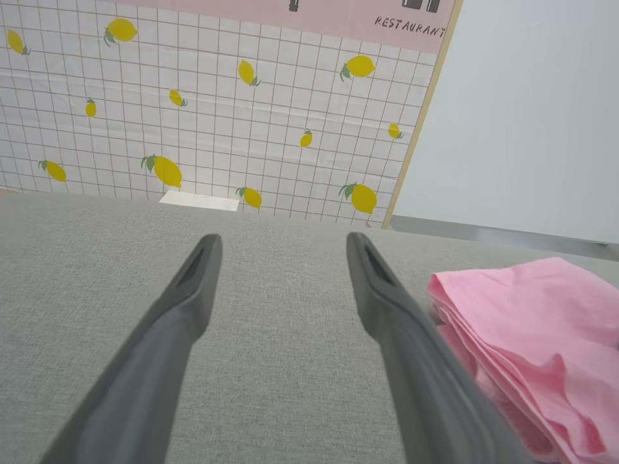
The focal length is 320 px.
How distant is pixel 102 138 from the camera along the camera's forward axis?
800 millimetres

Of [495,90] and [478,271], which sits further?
[495,90]

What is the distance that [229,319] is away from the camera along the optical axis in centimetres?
25.1

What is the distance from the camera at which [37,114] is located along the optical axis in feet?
2.46

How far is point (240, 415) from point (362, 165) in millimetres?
798

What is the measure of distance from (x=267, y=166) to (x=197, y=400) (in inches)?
29.69

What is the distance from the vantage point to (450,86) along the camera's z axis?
0.94m

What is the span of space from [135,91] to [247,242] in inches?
26.00

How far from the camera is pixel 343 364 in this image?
23.9cm

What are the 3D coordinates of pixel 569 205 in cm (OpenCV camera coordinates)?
(92.4, -9.5, 120.1)

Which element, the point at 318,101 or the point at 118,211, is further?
the point at 318,101

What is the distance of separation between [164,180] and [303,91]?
47.3cm

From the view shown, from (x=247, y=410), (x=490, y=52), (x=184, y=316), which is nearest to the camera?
(x=184, y=316)

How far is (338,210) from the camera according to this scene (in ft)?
3.19

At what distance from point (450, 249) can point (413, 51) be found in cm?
56.6

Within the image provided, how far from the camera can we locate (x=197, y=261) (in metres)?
0.09

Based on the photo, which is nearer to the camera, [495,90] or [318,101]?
[318,101]

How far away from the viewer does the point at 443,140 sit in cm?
103.1

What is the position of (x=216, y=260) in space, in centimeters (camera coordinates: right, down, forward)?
(-2.9, 0.9, 9.5)

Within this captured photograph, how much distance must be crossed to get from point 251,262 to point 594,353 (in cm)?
28.0

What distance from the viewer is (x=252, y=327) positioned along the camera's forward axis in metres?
0.25

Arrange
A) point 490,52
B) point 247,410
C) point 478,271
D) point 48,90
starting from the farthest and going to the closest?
1. point 490,52
2. point 48,90
3. point 478,271
4. point 247,410

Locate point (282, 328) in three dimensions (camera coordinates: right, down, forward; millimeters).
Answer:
(-22, 78, 256)
